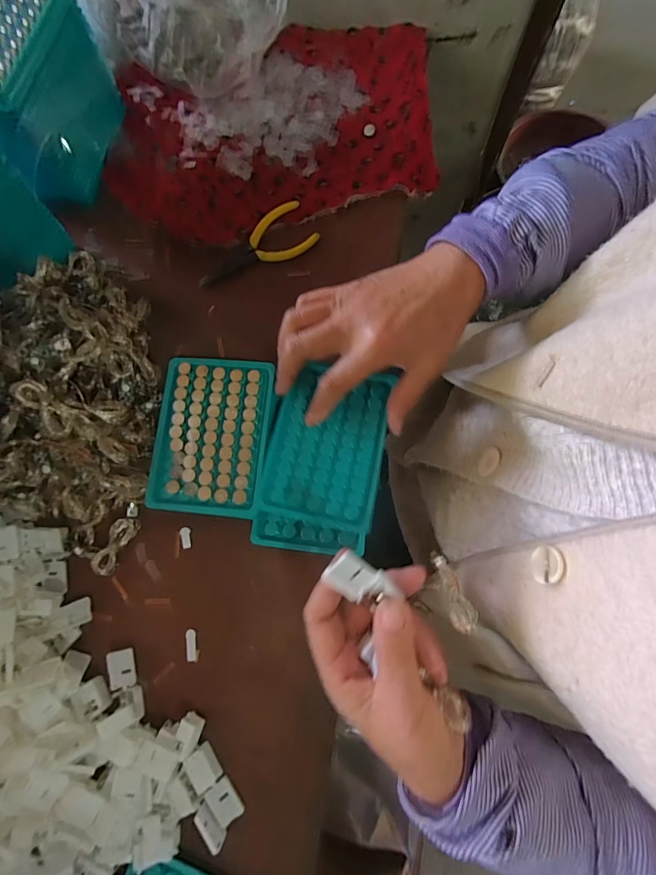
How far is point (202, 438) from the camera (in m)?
0.326
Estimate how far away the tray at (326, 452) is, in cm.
32.2
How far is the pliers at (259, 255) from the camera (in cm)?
37.9
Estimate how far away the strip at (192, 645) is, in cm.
31.6
